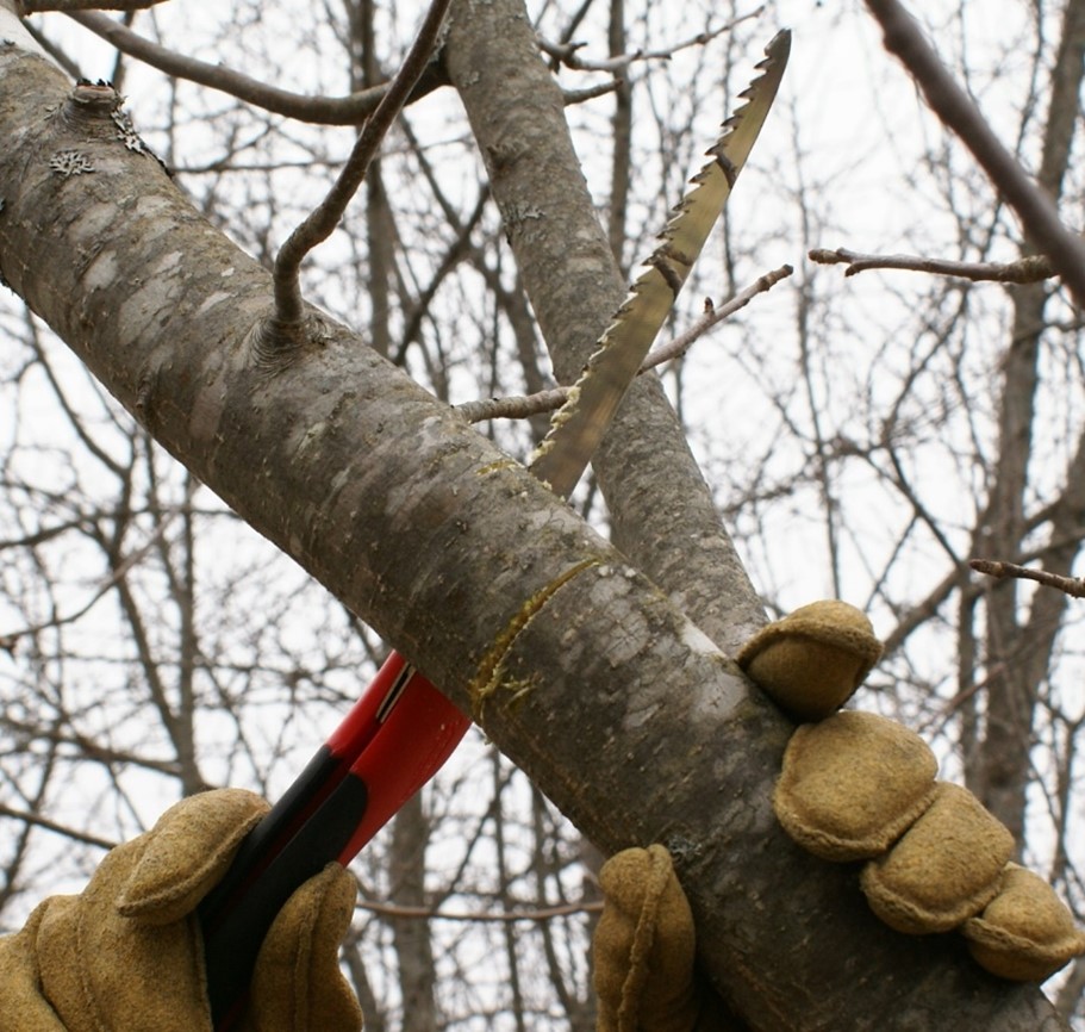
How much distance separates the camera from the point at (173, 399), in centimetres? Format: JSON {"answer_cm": 56.7}
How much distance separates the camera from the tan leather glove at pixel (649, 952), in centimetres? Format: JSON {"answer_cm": 49.3}
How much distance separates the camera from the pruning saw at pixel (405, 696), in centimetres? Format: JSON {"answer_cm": 55.6}
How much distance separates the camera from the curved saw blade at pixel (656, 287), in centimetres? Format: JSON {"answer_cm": 59.6}
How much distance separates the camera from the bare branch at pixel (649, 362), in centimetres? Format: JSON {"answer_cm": 65.9}
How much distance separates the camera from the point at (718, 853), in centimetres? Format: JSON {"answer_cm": 49.6}
